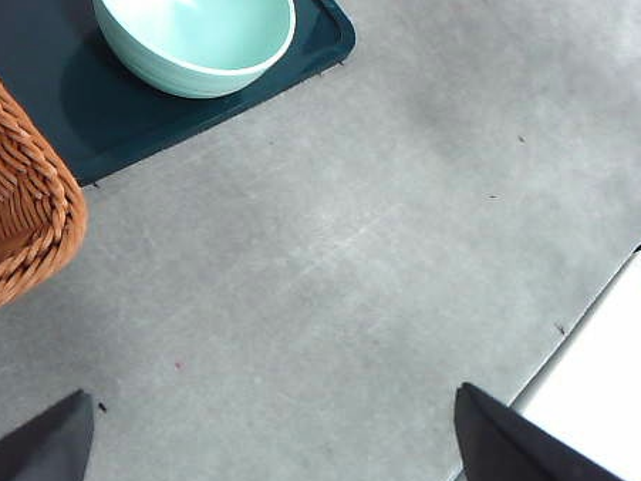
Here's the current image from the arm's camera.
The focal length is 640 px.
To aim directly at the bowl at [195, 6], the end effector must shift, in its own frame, up.
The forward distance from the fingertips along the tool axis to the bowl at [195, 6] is 35.3 cm.
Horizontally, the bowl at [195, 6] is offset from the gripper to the left.
